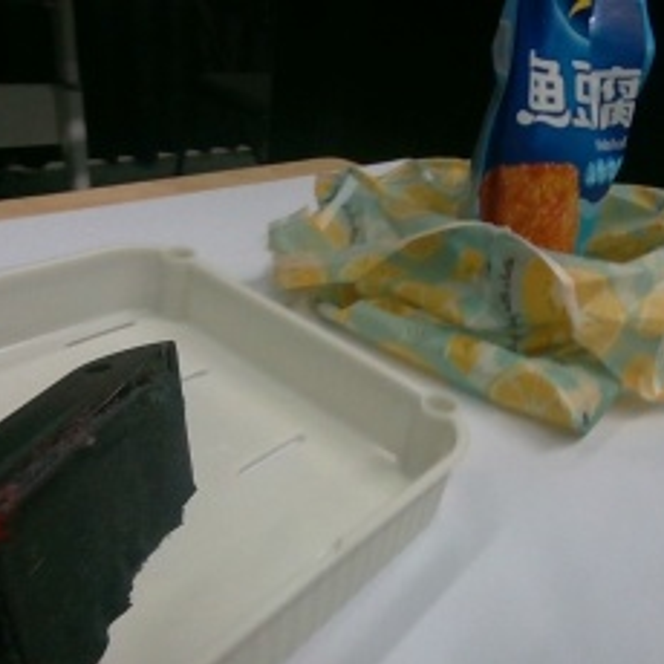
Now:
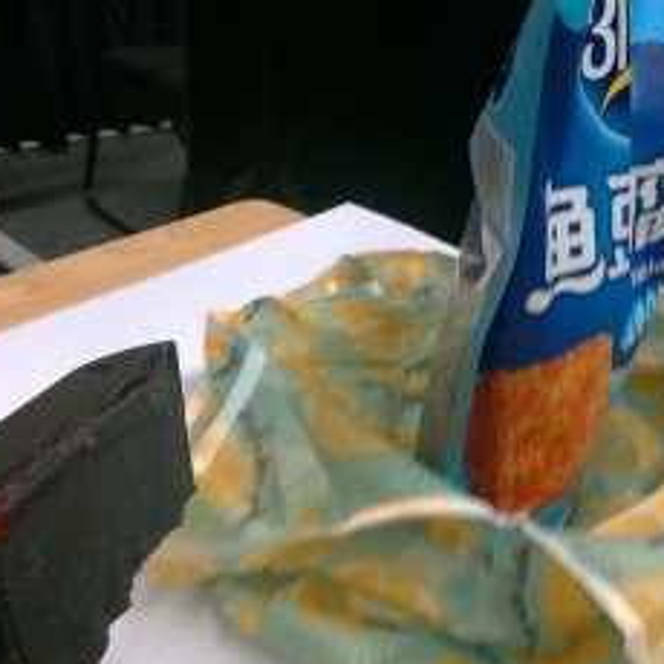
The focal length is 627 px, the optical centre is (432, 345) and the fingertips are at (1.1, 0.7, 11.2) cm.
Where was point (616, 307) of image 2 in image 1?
[579, 148]
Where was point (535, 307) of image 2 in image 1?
[522, 120]
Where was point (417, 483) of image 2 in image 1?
[447, 221]
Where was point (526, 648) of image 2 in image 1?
[511, 336]
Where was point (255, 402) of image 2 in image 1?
[351, 201]
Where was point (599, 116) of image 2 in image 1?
[567, 21]
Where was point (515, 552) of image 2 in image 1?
[504, 259]
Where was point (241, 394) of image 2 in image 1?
[342, 196]
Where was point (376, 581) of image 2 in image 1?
[420, 295]
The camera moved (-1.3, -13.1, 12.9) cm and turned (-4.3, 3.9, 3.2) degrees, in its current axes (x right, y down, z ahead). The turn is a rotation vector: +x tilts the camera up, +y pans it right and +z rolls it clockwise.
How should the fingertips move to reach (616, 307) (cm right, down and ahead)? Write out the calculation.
In image 1: (579, 148)
Lens distortion: small
Without the rotation = (579, 148) rotated by (4.3, -3.9, -3.2) degrees = (525, 91)
Parallax in y = 91 - 307 = -216 px
Pixels from centre = 91 - 345 = -254 px
Depth = (focal length · move down - pixels from centre · move ahead) / parallax = (627 · (-13.1) - (-254) · 12.9) / (-216) = (-8213.7 - (-3276.6)) / (-216) = -4937.1 / (-216) = 22.9 cm
Right of the camera = (x - centre x) · depth / focal length = (616 - 432) · 22.9 / 627 = 6.7 cm
Down from the camera = (y - centre y) · depth / focal length = (307 - 345) · 22.9 / 627 = -1.4 cm
From the fingertips = (right, down, depth) - fingertips = (6.7, -1.4, 22.9) - (1.1, 0.7, 11.2) = (5.6, -2.1, 11.7) cm
Would the fingertips close on that exact spot? no
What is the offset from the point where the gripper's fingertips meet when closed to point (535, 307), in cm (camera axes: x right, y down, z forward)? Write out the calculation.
In image 1: (522, 120)
Lens distortion: small
Without the rotation = (522, 120) rotated by (4.3, -3.9, -3.2) degrees = (467, 63)
Parallax in y = 63 - 307 = -244 px
Pixels from centre = 63 - 345 = -282 px
Depth = (focal length · move down - pixels from centre · move ahead) / parallax = (627 · (-13.1) - (-282) · 12.9) / (-244) = (-8213.7 - (-3637.8)) / (-244) = -4575.9 / (-244) = 18.8 cm
Right of the camera = (x - centre x) · depth / focal length = (535 - 432) · 18.8 / 627 = 3.1 cm
Down from the camera = (y - centre y) · depth / focal length = (307 - 345) · 18.8 / 627 = -1.1 cm
From the fingertips = (right, down, depth) - fingertips = (3.1, -1.1, 18.8) - (1.1, 0.7, 11.2) = (2.0, -1.8, 7.6) cm
Would the fingertips close on that exact spot? no
